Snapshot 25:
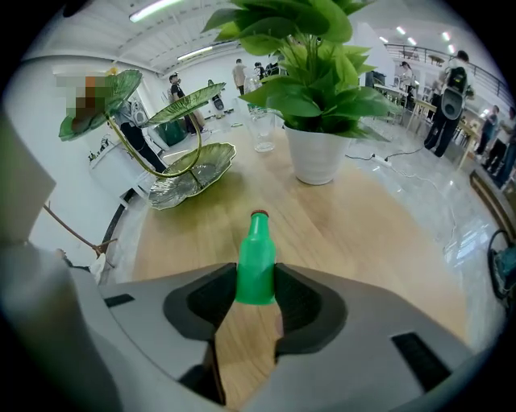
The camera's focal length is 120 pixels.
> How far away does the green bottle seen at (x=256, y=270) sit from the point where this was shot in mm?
~97 mm
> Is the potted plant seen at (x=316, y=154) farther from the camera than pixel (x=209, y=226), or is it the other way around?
Pixel (x=209, y=226)
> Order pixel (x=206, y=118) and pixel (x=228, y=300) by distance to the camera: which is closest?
Pixel (x=228, y=300)
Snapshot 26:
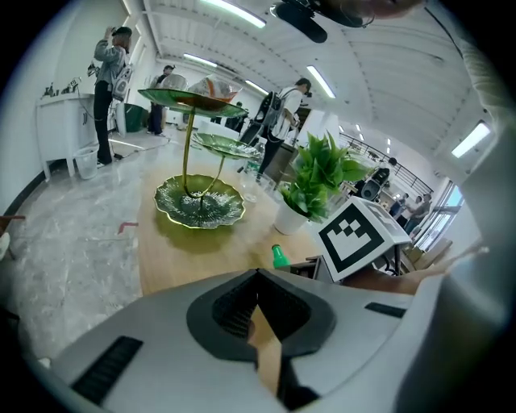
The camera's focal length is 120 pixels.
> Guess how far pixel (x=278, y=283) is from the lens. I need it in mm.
~79 mm
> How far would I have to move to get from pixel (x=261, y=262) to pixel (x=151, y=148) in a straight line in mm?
~2376 mm
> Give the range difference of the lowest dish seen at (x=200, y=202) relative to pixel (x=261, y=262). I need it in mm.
~63 mm
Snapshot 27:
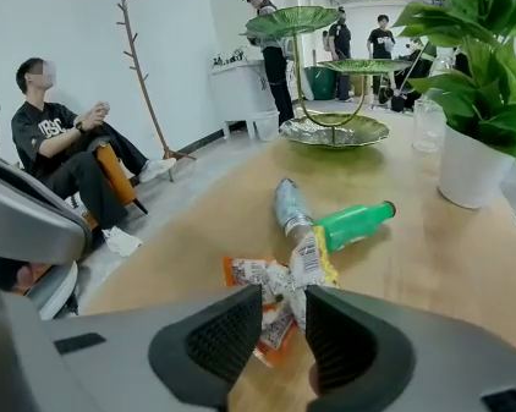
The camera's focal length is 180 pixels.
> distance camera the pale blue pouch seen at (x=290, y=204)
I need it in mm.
~204 mm
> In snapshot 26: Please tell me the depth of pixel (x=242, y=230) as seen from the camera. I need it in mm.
~335 mm
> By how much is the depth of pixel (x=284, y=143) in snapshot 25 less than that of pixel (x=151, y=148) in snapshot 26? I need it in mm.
1171 mm
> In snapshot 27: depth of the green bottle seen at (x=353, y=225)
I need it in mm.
~162 mm
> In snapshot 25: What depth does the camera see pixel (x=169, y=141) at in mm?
~2599 mm
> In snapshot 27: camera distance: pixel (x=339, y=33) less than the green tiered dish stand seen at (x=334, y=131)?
No
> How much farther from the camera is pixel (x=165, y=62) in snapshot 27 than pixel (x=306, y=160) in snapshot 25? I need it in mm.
1272 mm
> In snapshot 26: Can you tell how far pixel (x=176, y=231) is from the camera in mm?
~243 mm
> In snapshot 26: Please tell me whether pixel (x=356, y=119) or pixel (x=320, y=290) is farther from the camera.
Pixel (x=356, y=119)
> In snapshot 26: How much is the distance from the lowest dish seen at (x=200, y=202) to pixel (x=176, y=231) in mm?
~115 mm
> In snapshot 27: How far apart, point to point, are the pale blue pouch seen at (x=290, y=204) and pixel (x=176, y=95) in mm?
~2042 mm
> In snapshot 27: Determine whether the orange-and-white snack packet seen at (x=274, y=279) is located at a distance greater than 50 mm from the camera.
Yes
